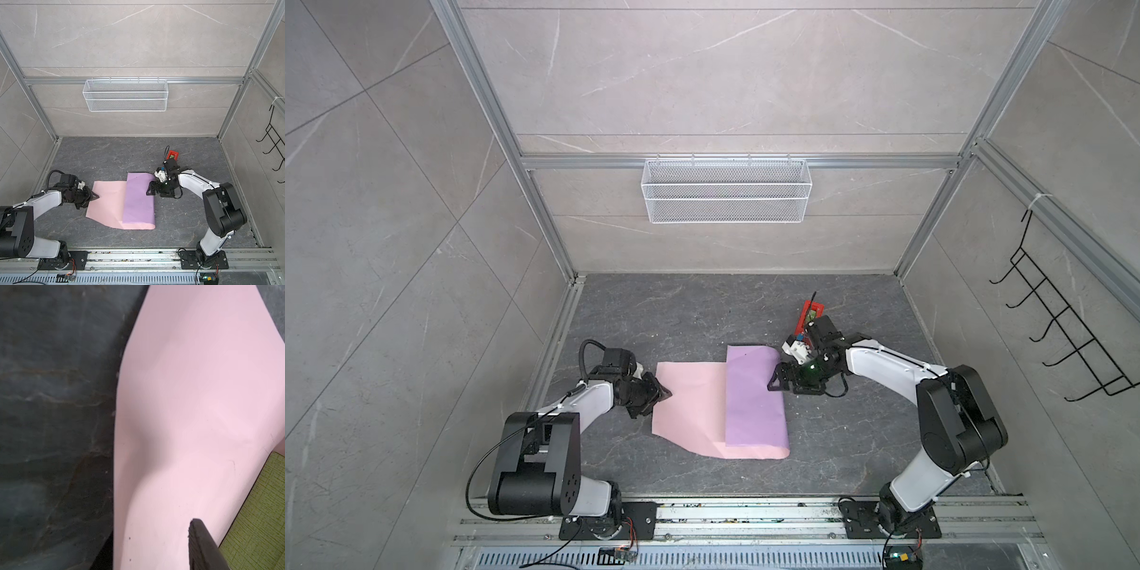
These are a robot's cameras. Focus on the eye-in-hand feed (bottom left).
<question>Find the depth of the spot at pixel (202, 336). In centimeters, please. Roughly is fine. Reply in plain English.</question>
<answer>In camera coordinates, the spot at pixel (202, 336) has a depth of 9 centimeters.</answer>
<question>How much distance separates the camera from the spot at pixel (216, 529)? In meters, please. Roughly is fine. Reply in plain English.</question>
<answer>In camera coordinates, the spot at pixel (216, 529) has a depth of 0.21 meters.</answer>
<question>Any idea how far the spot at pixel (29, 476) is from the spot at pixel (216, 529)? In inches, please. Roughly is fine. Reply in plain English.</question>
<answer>In the real scene, the spot at pixel (29, 476) and the spot at pixel (216, 529) are separated by 8 inches, point to point.</answer>
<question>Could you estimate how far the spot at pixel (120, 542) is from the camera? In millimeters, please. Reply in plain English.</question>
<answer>From the viewpoint of this photo, the spot at pixel (120, 542) is 93 millimeters away.</answer>
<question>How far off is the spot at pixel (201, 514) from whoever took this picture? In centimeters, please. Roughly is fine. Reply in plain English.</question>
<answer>From where the picture was taken, the spot at pixel (201, 514) is about 17 centimeters away.</answer>
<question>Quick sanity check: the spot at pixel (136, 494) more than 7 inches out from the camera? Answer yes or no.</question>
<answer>no</answer>
